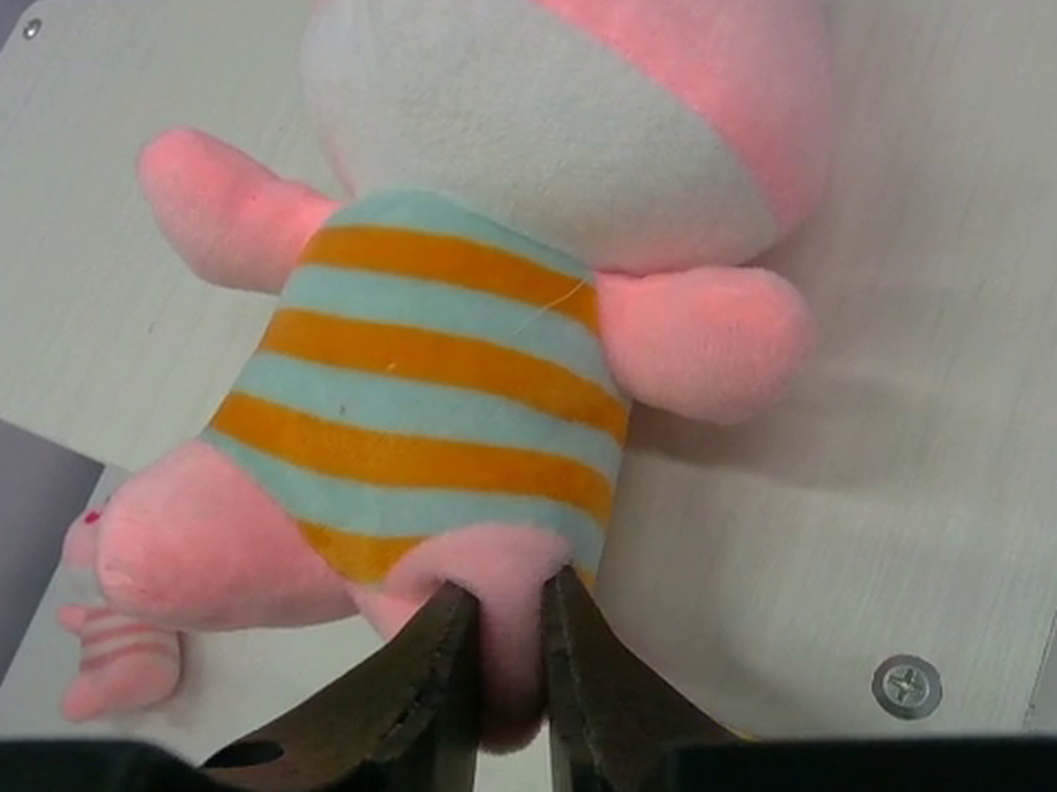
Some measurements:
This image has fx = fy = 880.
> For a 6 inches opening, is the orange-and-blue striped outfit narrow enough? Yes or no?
yes
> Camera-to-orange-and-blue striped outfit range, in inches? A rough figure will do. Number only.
5
